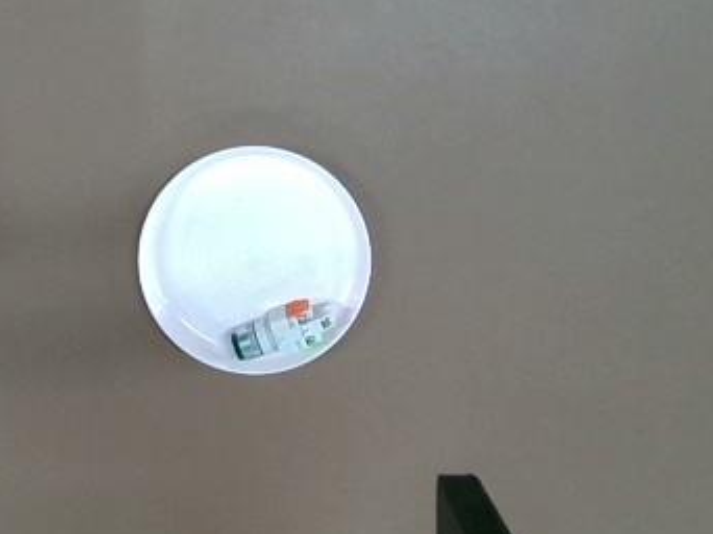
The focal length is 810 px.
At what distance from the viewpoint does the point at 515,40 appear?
638mm

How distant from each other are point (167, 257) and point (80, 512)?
0.239m

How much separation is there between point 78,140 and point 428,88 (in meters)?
0.282

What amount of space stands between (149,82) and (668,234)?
17.09 inches

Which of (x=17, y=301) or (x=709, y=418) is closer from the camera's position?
(x=17, y=301)

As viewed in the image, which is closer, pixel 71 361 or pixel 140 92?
pixel 140 92

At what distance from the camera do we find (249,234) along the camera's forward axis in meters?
0.646

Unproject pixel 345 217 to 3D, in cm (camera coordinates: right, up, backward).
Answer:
(-1.0, 4.0, -64.6)

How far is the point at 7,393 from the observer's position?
0.658 meters

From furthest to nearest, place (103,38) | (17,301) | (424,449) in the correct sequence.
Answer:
(424,449), (17,301), (103,38)

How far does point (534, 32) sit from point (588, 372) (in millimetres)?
281

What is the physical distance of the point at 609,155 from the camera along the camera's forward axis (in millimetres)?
665

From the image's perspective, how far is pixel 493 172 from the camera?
0.659 meters

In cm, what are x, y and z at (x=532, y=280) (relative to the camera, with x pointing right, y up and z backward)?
(14.1, -1.0, -68.2)

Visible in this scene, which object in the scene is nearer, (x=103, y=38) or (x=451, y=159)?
(x=103, y=38)

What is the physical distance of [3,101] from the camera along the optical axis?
0.606 m

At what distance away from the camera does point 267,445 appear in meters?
0.690

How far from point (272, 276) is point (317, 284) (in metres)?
0.038

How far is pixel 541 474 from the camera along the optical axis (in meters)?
0.719

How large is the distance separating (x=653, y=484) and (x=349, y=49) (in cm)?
44.6

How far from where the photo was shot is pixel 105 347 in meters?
0.658

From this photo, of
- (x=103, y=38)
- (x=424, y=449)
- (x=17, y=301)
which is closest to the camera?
(x=103, y=38)

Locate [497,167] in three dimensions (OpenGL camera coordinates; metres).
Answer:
(0.110, 0.080, -0.659)
